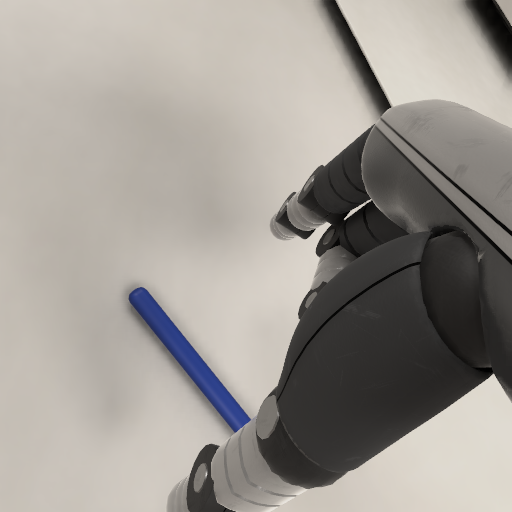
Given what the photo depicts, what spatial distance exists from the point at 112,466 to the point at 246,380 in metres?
0.096

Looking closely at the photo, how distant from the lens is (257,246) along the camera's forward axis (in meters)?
0.351

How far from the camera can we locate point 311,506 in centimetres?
28.7

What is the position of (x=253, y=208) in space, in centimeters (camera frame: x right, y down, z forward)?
(-0.2, -3.8, 36.5)

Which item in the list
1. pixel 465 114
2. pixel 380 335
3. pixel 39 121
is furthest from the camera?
pixel 39 121

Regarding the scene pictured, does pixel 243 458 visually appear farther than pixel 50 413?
No

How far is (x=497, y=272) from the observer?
0.285 feet

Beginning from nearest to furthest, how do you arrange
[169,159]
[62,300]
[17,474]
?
[17,474] → [62,300] → [169,159]

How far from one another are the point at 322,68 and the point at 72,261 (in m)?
0.363

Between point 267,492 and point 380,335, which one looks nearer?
point 380,335

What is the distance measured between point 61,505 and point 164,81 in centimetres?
30.3

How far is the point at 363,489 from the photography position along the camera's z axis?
0.312 meters

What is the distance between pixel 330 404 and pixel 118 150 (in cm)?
26.2

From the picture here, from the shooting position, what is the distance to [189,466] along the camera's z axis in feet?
0.848

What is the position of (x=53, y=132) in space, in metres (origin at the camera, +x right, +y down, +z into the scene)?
(-0.133, -0.081, 0.300)

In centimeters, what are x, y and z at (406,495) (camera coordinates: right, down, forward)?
(10.8, 17.3, 32.8)

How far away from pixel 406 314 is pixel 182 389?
0.668 ft

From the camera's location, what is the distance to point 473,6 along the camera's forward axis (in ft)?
2.612

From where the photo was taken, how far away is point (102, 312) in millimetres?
268

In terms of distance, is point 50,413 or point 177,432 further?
point 177,432

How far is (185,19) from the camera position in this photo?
1.365 feet

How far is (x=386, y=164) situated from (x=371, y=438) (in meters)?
0.079

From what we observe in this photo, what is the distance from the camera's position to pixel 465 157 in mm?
110
